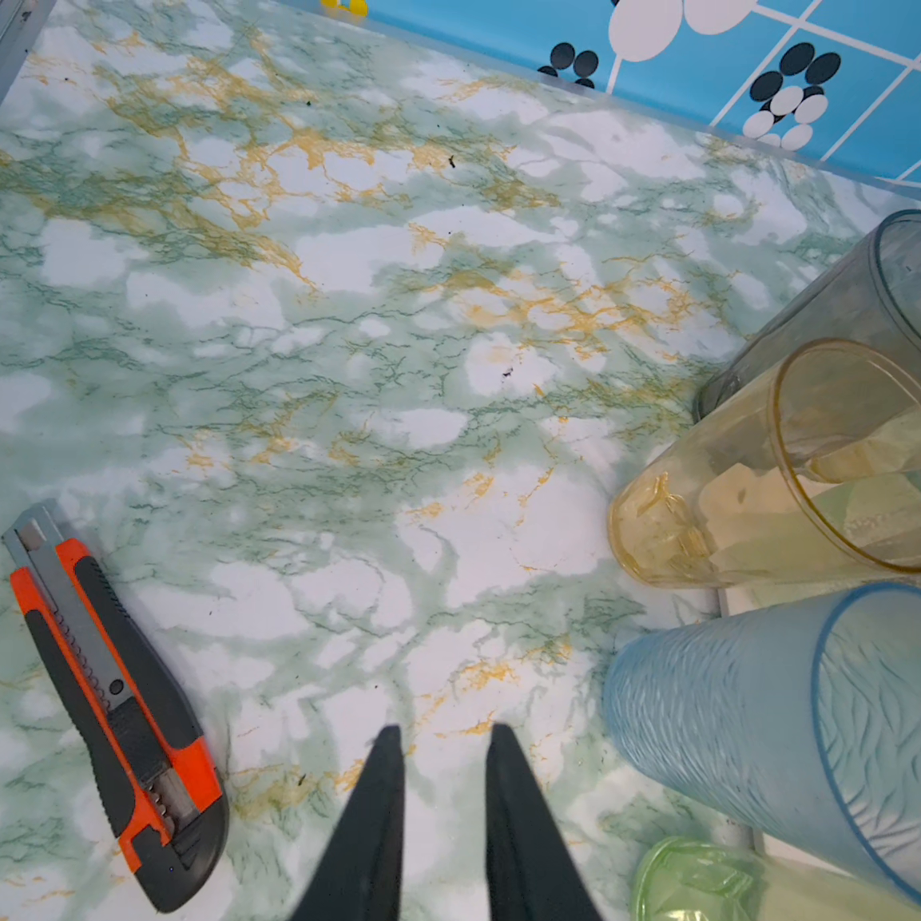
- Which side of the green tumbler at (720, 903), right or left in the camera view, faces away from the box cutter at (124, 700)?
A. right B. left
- A. right
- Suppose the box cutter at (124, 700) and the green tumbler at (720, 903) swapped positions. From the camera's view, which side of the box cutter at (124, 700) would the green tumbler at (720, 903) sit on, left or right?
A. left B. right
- A. left
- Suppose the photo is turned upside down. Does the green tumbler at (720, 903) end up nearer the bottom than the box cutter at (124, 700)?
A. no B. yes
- A. no
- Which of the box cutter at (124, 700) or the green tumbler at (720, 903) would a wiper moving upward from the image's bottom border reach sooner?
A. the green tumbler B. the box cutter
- A. the green tumbler
